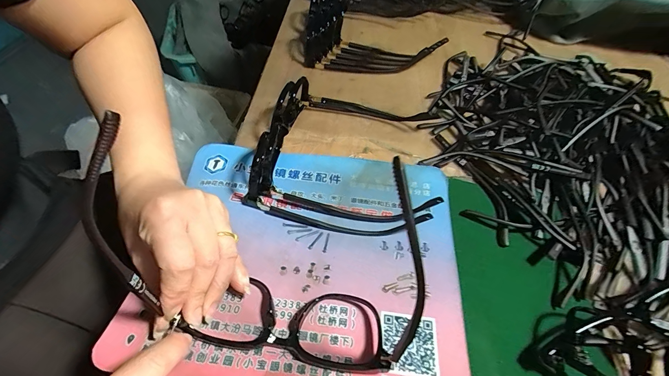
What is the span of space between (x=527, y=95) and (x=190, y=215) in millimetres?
371

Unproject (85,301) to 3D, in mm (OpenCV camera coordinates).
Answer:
(-215, 98, 271)

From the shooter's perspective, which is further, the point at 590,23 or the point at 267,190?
the point at 590,23

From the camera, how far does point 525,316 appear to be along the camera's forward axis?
236 millimetres

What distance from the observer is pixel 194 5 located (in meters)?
1.223

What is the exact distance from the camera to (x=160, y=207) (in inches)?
7.52

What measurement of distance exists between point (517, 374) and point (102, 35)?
41.5 centimetres

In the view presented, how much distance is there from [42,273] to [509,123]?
45.6 centimetres

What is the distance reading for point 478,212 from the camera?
285 millimetres

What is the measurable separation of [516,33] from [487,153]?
11.87 inches

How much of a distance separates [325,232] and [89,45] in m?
0.254

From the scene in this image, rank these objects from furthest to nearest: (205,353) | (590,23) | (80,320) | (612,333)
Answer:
(590,23) → (80,320) → (612,333) → (205,353)

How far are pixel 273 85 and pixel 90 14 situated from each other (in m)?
0.183

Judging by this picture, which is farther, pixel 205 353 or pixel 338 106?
pixel 338 106

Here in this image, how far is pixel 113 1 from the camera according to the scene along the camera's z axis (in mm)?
285

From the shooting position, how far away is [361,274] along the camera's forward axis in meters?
0.246

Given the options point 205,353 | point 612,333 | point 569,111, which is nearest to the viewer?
point 205,353

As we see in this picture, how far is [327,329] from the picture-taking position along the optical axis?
22.0 centimetres

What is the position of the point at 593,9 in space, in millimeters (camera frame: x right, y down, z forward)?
(370, -255, 450)

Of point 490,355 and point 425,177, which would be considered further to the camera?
point 425,177

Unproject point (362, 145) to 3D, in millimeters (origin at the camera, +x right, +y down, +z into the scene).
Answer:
(29, -46, 335)

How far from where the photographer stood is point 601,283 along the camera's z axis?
25.3cm

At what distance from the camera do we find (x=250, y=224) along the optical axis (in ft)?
0.875
